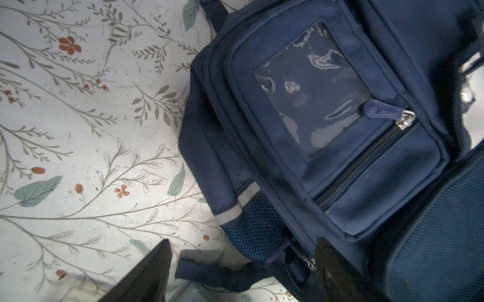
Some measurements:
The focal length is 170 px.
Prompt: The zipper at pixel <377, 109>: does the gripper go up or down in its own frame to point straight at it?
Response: up

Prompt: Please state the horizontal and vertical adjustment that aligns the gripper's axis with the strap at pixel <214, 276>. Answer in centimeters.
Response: left by 3, then down by 12

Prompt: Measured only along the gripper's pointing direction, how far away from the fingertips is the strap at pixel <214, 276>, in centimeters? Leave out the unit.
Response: 5

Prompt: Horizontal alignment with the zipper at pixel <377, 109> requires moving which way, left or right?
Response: right

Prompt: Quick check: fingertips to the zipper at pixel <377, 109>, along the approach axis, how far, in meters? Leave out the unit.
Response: 0.07

